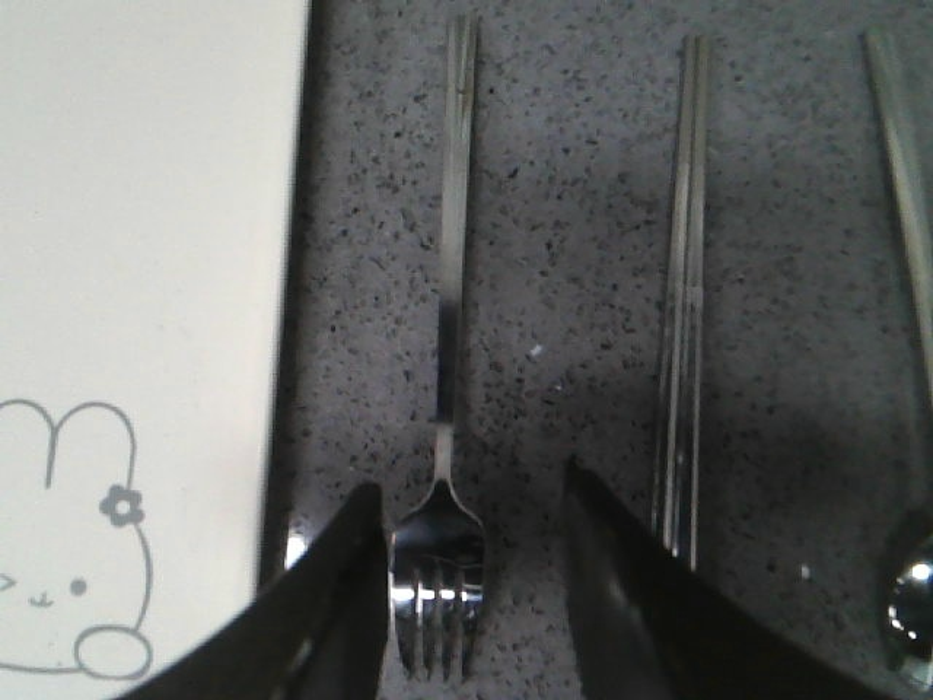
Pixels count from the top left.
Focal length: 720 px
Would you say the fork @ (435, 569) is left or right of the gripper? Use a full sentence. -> To line up with the fork @ (435, 569), the gripper must shift left.
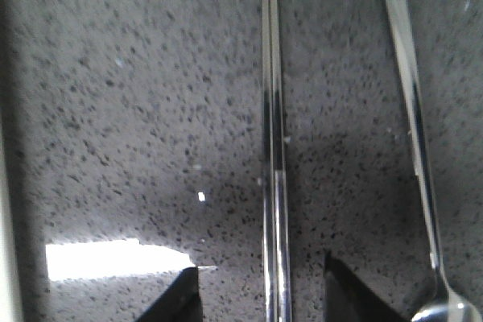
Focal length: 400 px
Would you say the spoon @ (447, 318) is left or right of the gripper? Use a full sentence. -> To line up with the spoon @ (447, 318), the gripper must shift right.
